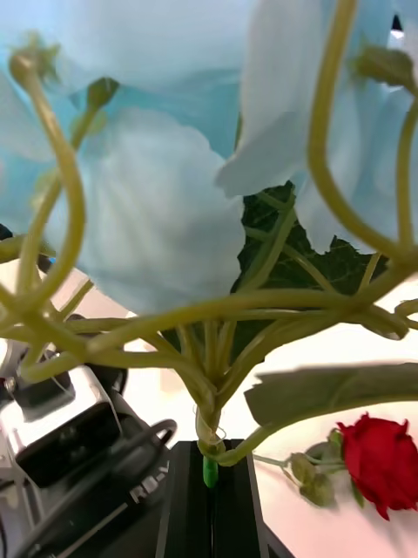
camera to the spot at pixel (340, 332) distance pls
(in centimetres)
about 47.8 cm

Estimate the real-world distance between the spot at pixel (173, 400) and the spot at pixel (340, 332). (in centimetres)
about 33.5 cm

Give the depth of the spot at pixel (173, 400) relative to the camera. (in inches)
about 25.3 in

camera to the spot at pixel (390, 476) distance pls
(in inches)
about 11.4 in

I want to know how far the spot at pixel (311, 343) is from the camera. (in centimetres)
about 50.2 cm

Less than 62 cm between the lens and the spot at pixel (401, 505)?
yes

